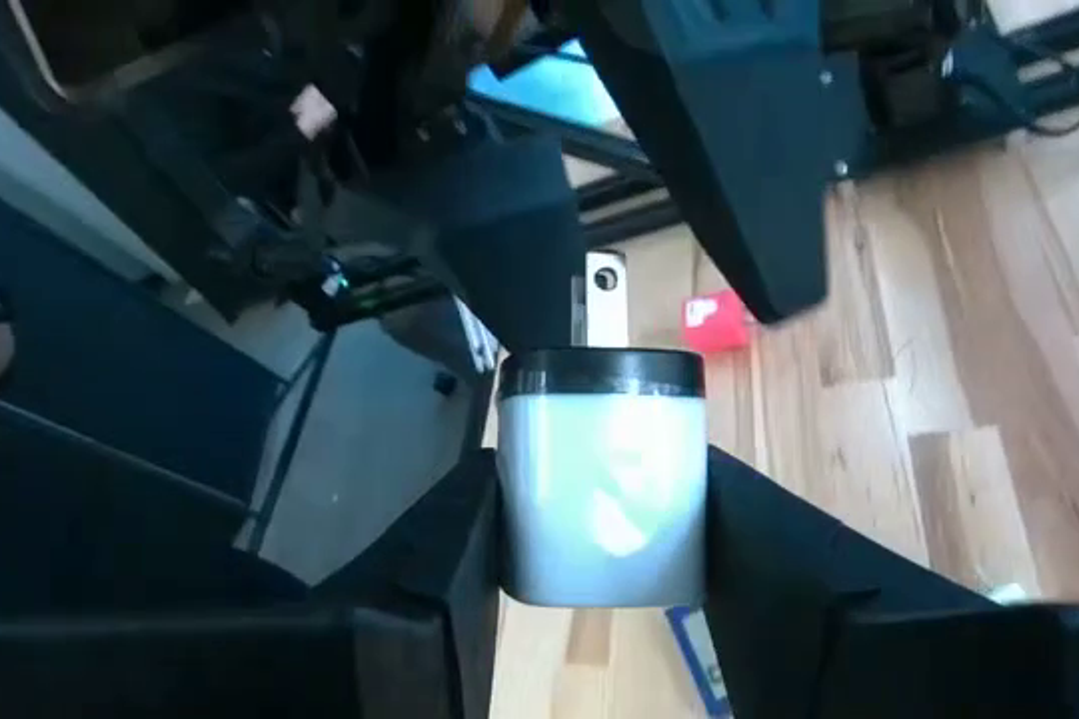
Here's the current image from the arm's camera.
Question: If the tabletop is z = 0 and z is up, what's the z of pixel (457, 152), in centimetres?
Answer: 31.6

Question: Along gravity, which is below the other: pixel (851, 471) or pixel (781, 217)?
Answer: pixel (851, 471)

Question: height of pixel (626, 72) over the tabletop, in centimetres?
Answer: 34.5

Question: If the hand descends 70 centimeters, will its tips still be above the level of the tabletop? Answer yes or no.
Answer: No.

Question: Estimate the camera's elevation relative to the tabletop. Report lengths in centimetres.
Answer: 39.0

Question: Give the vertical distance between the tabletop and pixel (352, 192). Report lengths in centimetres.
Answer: 32.8

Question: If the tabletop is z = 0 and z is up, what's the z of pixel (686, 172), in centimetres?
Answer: 33.3

